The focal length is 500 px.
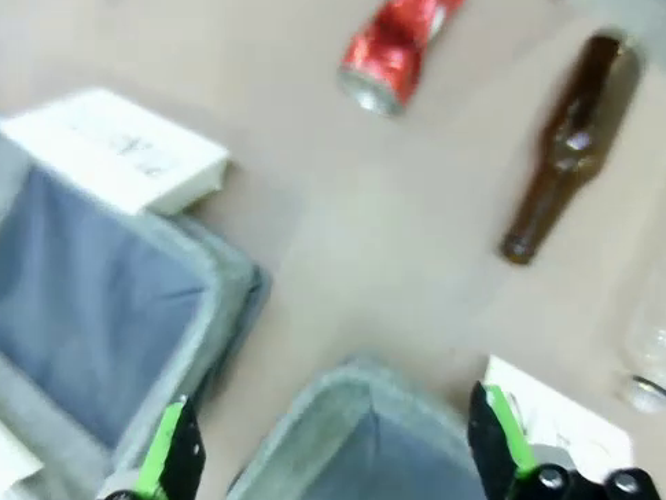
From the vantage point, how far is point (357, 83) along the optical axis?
1.238 feet

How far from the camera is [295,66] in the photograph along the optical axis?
397mm

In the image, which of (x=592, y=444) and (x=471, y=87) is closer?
(x=592, y=444)

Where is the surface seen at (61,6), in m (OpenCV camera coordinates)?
(-0.282, -0.263, 0.428)

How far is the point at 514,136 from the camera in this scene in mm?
377

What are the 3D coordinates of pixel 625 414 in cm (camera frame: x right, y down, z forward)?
(23.0, 12.3, 32.8)

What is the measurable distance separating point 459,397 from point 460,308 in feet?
0.214

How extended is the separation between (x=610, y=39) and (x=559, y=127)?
0.343ft

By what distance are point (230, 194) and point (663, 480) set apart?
16.68 inches

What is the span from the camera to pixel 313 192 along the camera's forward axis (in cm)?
37.7

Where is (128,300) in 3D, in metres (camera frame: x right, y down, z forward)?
(-0.160, 0.037, 0.366)

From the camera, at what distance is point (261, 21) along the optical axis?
1.336 ft

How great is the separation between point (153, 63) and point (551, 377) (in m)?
0.424

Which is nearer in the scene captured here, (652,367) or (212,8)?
(652,367)

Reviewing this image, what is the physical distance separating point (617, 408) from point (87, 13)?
1.965ft

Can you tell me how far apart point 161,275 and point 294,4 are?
26.0 centimetres

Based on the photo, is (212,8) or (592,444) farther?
(212,8)

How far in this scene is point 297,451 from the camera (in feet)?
1.041

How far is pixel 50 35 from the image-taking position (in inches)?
16.79

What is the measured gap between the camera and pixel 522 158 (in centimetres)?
37.2

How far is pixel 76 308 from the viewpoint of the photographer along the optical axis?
369 millimetres
